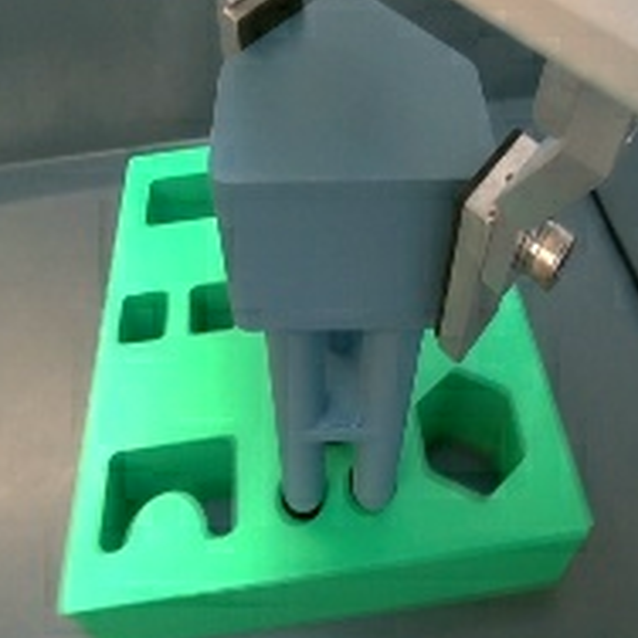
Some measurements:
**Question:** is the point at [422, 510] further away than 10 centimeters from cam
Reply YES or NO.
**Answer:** YES

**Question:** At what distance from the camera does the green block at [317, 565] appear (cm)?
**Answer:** 22.1

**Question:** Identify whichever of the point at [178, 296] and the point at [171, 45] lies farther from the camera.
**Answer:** point at [171, 45]

